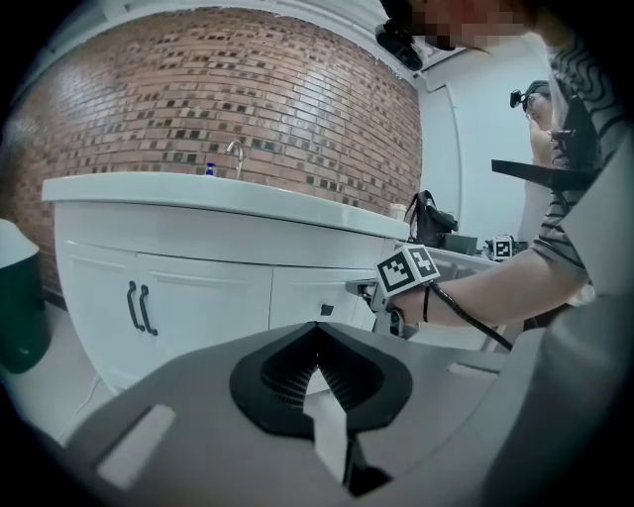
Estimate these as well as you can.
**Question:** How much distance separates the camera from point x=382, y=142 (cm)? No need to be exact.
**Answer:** 89

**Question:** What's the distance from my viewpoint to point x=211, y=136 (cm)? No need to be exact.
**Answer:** 51

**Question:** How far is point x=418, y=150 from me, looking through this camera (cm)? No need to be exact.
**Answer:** 107

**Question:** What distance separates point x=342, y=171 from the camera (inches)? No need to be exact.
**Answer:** 32

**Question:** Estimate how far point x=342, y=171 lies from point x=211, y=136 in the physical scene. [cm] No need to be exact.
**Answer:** 72

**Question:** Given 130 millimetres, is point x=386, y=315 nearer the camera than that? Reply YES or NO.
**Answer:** NO.

